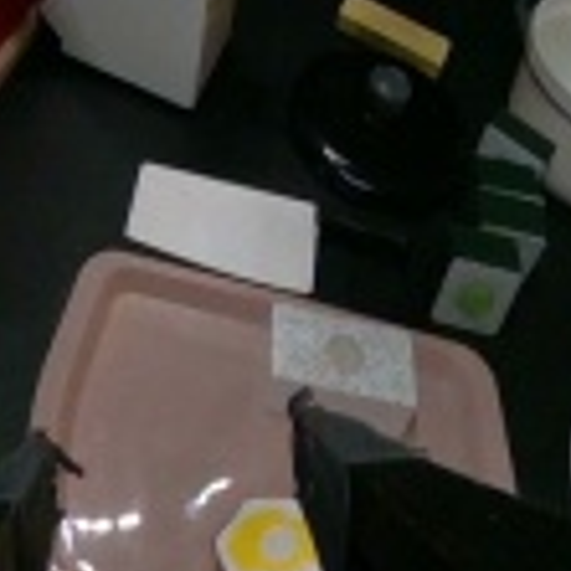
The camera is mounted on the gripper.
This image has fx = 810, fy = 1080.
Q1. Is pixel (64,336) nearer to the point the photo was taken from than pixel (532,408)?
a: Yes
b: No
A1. a

